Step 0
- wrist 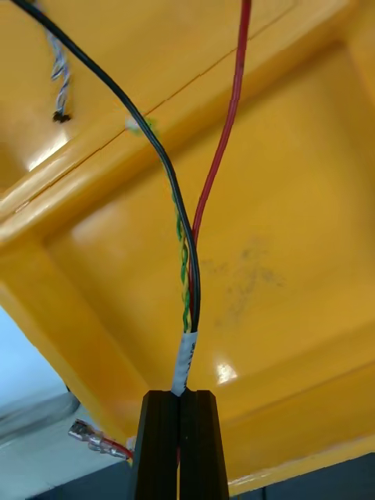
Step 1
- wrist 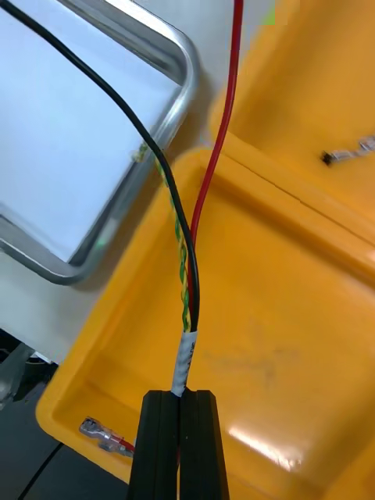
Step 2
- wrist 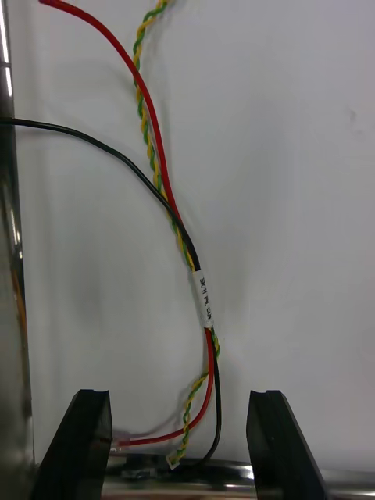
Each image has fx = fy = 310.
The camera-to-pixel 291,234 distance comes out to 11.6 centimetres.
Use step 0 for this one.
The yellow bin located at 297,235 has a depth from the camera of 26.7 centimetres.
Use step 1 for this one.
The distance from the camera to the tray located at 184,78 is 27.4 centimetres.
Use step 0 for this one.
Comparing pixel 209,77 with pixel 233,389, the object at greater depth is pixel 233,389.
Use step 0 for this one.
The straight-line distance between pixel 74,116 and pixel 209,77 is 13.2 centimetres.
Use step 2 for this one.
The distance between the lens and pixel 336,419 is 14.2 centimetres.
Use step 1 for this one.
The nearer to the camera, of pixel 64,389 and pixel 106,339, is pixel 64,389.
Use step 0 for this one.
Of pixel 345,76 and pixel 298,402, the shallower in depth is pixel 345,76.
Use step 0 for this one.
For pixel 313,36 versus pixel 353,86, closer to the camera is pixel 313,36.
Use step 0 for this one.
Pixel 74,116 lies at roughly 25.9 centimetres from the camera.
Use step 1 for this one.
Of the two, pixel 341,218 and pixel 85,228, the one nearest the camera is pixel 341,218.
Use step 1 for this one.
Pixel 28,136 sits 31.3 centimetres from the camera.
